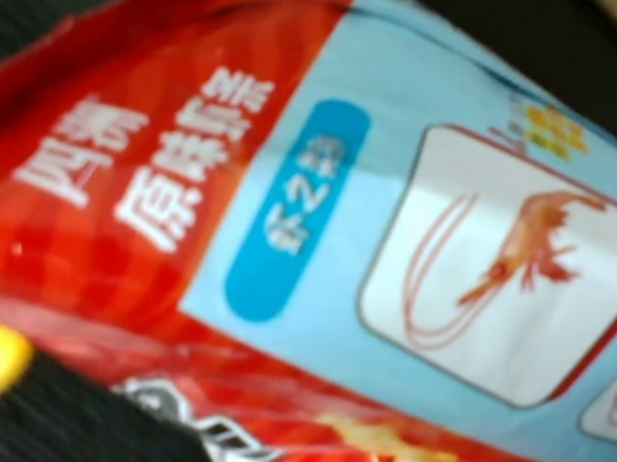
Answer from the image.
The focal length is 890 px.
<question>depth from camera for the surface at (561, 44)</question>
<answer>32.8 centimetres</answer>
<question>Between the surface at (483, 28) and the surface at (69, 9), how far is it?</question>
<answer>14.1 centimetres</answer>
<question>How far is it from the surface at (39, 368) over to the surface at (561, 44)?</question>
<answer>21.2 centimetres</answer>
<question>What's the z-distance of the surface at (96, 3) from the camera?</question>
<answer>28.3 centimetres</answer>
<question>Work out which of the surface at (39, 368) and the surface at (492, 11) is closer to the camera.</question>
<answer>the surface at (39, 368)</answer>
<question>Camera-to-surface at (69, 9) range?</question>
<answer>28.0 centimetres</answer>
